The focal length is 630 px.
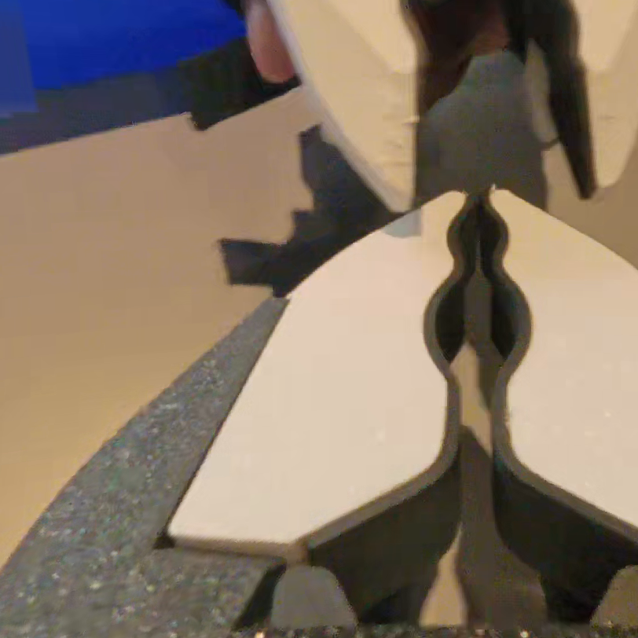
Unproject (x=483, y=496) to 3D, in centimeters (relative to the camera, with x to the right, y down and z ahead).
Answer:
(5.2, 5.4, 19.3)

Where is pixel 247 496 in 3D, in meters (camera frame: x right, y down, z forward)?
(-0.006, 0.018, 0.073)

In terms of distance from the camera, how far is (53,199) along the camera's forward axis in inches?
9.74

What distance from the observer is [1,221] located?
241 mm

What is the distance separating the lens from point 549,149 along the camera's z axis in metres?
0.286

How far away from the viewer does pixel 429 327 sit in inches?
3.48

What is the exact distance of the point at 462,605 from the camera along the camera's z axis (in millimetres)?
177

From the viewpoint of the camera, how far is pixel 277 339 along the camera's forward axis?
0.302 ft

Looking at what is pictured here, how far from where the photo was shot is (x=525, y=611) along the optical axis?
0.578 ft

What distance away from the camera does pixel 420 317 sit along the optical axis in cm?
9.0

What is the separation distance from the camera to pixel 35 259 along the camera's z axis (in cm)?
23.3

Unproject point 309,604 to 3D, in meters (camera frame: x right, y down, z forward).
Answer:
(0.001, 0.025, 0.062)
